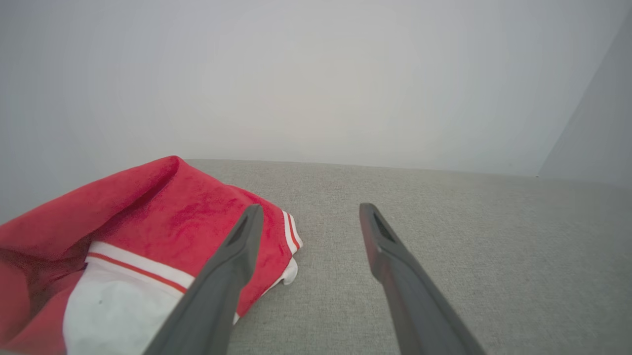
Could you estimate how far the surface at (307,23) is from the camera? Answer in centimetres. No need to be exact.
46 cm

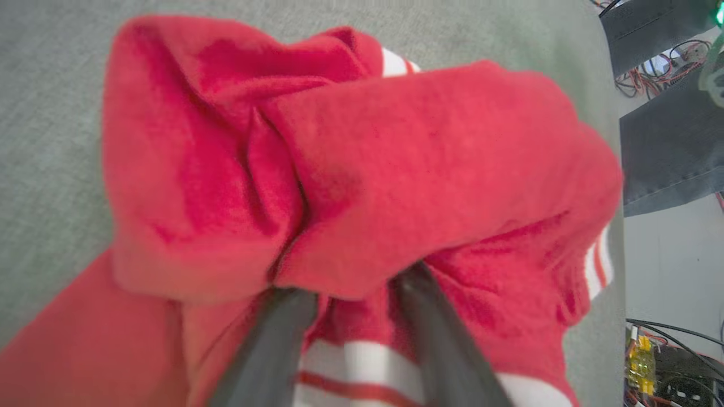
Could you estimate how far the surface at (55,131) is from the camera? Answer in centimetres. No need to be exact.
9 cm

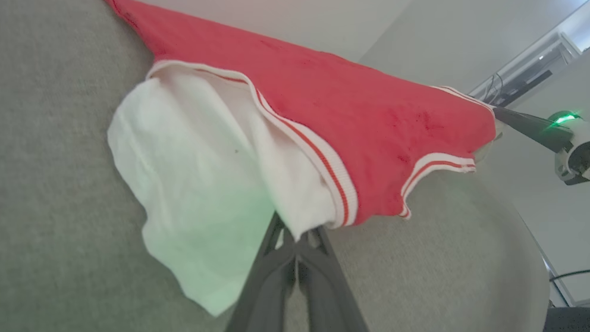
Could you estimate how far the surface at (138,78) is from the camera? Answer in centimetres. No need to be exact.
22 cm

